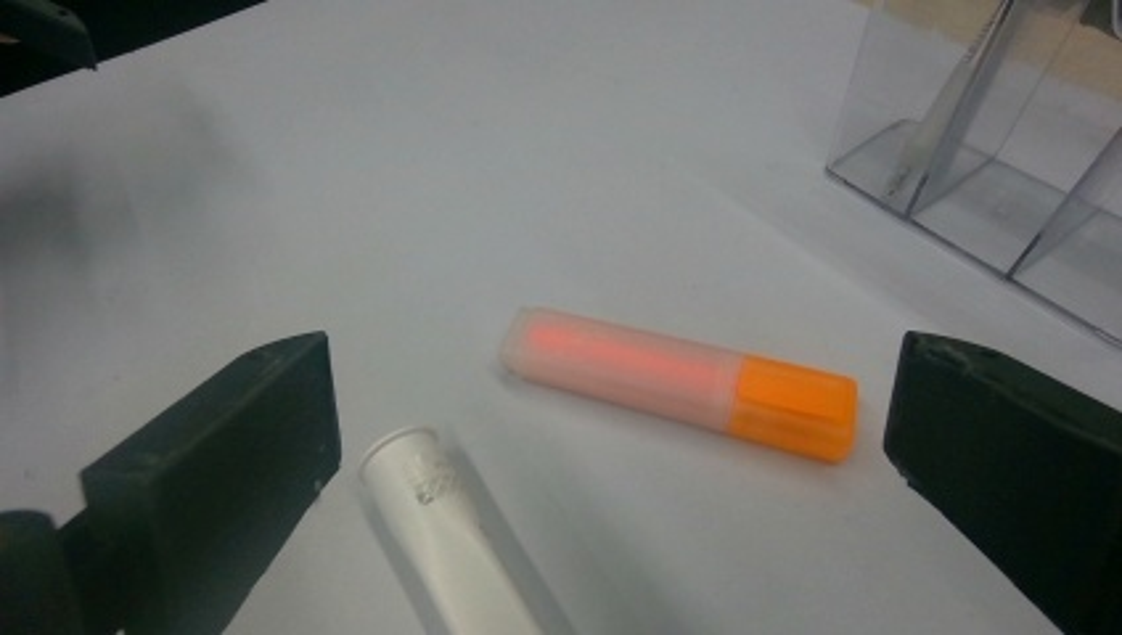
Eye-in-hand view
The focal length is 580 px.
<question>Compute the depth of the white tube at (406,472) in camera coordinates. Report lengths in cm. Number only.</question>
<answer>16.4</answer>
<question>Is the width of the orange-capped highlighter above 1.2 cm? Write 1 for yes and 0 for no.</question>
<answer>1</answer>
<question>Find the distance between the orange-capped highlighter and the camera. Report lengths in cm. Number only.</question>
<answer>17.3</answer>
